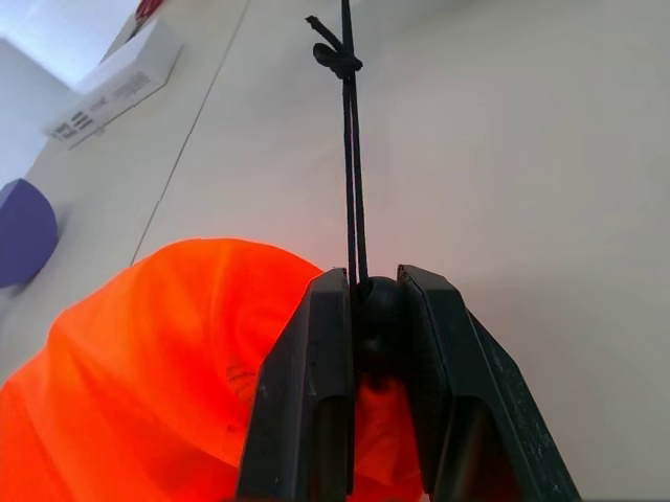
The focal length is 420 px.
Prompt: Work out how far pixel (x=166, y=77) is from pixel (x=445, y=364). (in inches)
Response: Approximately 17.4 inches.

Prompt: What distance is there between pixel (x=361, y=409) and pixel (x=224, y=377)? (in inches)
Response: Approximately 1.4 inches.

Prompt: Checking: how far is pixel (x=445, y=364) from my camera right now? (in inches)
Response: Approximately 2.5 inches.

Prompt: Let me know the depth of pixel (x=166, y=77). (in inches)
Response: Approximately 16.3 inches.

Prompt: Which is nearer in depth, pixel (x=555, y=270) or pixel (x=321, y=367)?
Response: Pixel (x=321, y=367).

